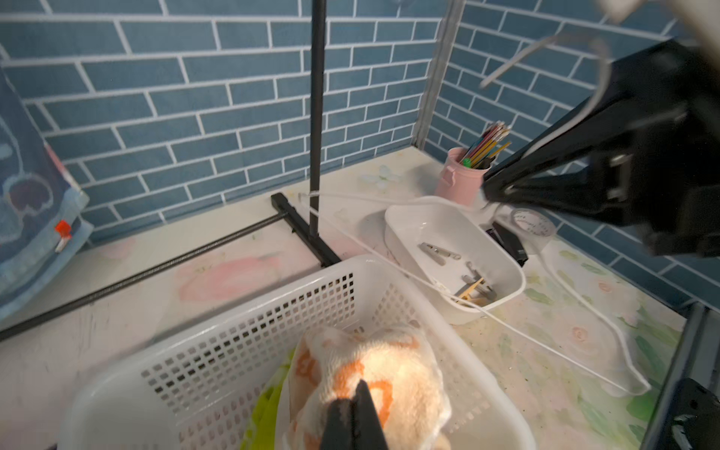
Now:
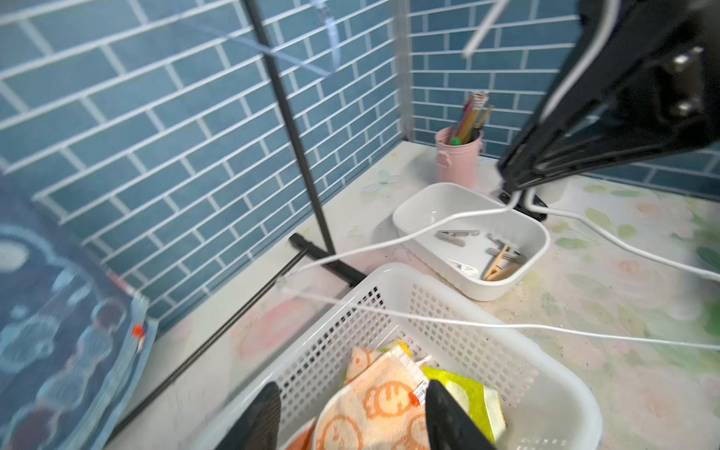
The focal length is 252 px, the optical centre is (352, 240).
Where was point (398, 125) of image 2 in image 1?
[412, 128]
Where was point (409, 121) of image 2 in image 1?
[423, 129]
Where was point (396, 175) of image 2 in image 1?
[396, 175]
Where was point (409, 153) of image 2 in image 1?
[415, 160]
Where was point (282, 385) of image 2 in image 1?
[222, 342]
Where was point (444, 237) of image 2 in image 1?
[426, 251]
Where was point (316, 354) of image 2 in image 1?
[269, 322]
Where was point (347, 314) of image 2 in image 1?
[314, 290]
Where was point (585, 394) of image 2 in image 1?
[528, 439]
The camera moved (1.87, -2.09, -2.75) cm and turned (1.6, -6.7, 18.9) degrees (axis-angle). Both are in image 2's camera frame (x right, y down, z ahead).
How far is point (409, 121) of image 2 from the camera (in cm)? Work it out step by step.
Same point in image 1: (423, 129)
Lens distortion: small
Corrected for the turn = (423, 129) rotated by (-1.6, 6.7, -18.9) degrees = (414, 112)
Parallax in y = 112 - 121 = -9 px, too small to triangulate
Depth by eye: about 83.0 cm
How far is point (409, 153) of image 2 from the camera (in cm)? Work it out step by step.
Same point in image 1: (415, 160)
Lens distortion: small
Corrected for the turn = (415, 160) rotated by (-1.6, 6.7, -18.9) degrees = (417, 144)
Parallax in y = 144 - 153 = -9 px, too small to triangulate
Depth by eye: about 76.7 cm
